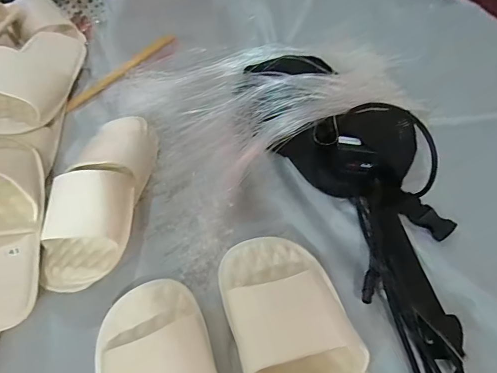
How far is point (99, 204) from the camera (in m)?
0.42
